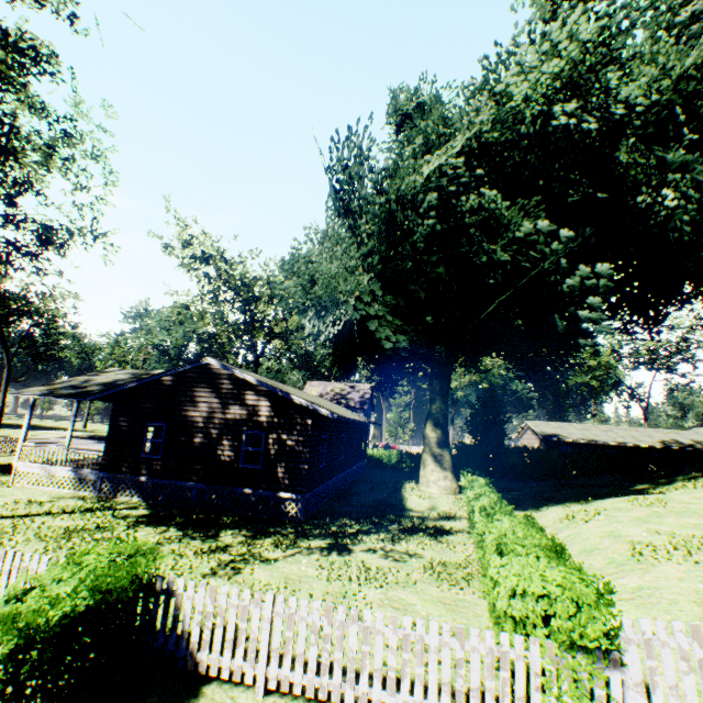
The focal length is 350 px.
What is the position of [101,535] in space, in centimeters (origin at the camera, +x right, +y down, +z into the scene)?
(-811, 597, 1141)

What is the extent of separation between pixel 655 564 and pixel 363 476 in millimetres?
22544

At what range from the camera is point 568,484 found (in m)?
26.8

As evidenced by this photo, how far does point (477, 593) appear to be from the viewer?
926 centimetres

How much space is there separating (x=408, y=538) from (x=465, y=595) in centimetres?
449

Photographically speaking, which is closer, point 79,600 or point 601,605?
point 79,600

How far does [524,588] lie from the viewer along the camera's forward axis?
521 centimetres

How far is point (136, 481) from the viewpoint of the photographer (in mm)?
16438

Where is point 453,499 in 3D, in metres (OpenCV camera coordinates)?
(5.66, 8.23, 19.58)

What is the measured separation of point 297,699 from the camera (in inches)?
208

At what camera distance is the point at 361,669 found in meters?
5.10

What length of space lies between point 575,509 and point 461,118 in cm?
1792

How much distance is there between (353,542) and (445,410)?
12.6m

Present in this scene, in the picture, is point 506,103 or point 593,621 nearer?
point 593,621

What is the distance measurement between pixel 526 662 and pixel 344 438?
61.1ft

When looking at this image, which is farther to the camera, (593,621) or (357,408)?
(357,408)

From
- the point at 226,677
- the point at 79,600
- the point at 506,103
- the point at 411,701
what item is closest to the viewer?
the point at 79,600

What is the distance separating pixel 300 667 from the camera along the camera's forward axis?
523 cm

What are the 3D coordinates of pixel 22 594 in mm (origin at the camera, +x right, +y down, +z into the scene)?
(-4131, 3055, 4414)

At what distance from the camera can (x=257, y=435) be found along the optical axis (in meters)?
26.2

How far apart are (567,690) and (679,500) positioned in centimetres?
1436

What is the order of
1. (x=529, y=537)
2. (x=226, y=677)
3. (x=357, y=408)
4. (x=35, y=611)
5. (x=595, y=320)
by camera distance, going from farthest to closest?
(x=357, y=408), (x=595, y=320), (x=529, y=537), (x=226, y=677), (x=35, y=611)

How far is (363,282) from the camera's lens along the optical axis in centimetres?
2144
